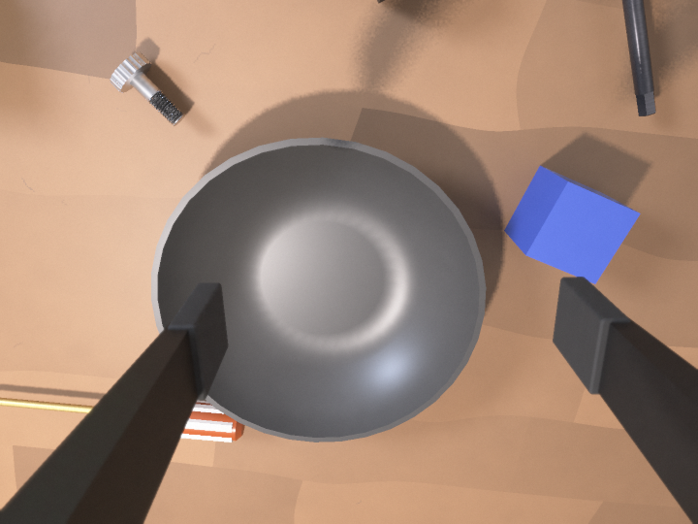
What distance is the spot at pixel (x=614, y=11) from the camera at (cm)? Approximately 23.7 centimeters.
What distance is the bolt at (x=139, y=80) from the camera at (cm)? Approximately 23.6 centimeters.
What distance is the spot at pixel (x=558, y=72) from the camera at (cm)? Approximately 24.7 centimeters.
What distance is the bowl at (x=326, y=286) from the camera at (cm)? Approximately 28.2 centimeters.
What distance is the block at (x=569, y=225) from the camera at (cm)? Approximately 23.5 centimeters.
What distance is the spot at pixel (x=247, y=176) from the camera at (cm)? Approximately 24.2 centimeters.
